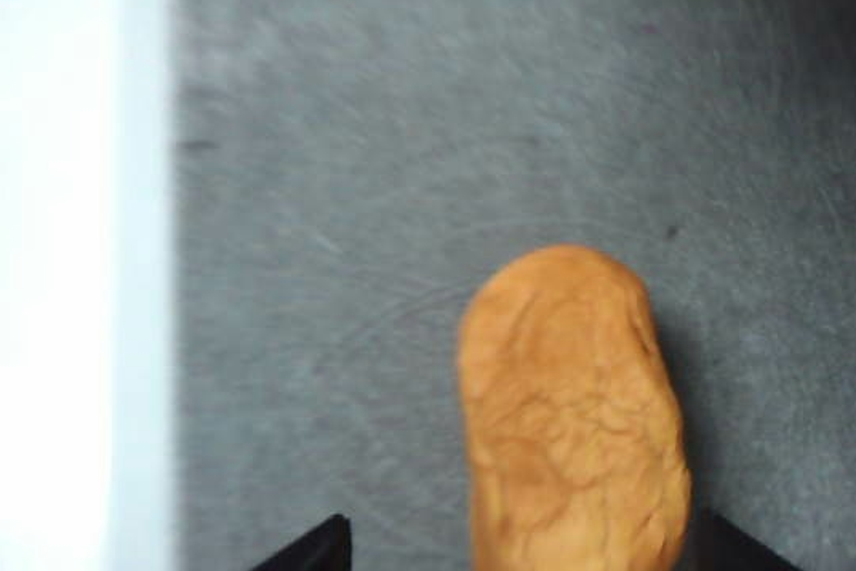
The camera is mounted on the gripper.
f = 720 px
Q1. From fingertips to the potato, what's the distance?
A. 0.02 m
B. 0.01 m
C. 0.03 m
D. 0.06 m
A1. C.

